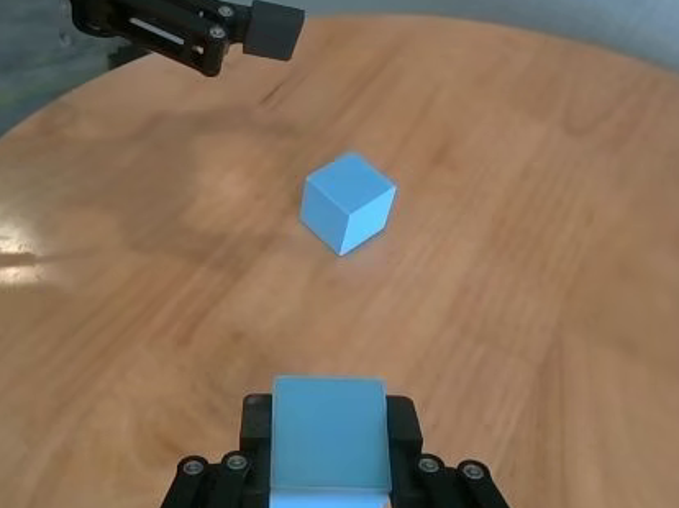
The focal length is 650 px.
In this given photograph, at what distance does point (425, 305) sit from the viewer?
0.301 m

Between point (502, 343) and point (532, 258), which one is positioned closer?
point (502, 343)

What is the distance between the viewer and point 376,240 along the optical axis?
1.055 feet

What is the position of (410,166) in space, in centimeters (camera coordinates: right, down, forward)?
(3.8, -4.8, 35.9)

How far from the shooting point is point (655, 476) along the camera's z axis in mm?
268

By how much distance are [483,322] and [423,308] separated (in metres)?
0.027

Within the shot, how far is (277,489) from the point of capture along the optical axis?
0.150 m

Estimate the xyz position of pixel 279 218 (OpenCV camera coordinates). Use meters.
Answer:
(-0.030, -0.018, 0.320)

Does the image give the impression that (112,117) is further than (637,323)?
Yes

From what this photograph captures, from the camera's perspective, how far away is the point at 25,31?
60.53 inches

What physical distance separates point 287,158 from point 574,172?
163 millimetres

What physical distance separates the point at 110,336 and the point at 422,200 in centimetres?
17.2

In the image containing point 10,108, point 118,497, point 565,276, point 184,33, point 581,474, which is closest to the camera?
point 184,33

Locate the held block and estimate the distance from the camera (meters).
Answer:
[330,439], 0.159 meters

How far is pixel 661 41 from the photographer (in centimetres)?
49.8

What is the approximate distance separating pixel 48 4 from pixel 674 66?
1593 millimetres

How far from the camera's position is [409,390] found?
0.895 feet

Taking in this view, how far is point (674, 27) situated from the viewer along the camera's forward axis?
486 mm
